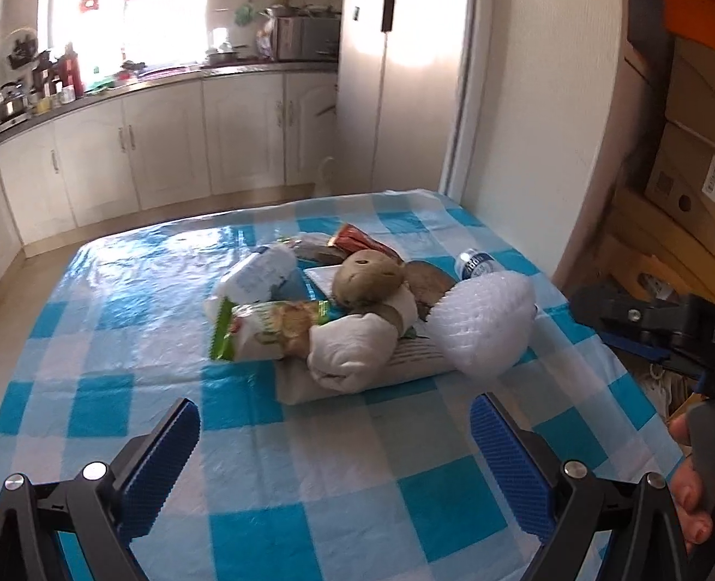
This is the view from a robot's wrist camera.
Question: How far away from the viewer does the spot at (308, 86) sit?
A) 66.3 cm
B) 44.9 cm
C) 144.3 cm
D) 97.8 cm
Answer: C

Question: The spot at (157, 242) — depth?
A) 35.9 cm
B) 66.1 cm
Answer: A

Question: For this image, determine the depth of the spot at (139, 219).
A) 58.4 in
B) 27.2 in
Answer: A

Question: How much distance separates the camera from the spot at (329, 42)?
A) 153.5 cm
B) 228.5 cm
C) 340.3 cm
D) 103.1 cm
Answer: A

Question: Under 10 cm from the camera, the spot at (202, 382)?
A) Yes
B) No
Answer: B

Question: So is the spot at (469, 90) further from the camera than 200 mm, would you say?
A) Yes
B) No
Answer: A

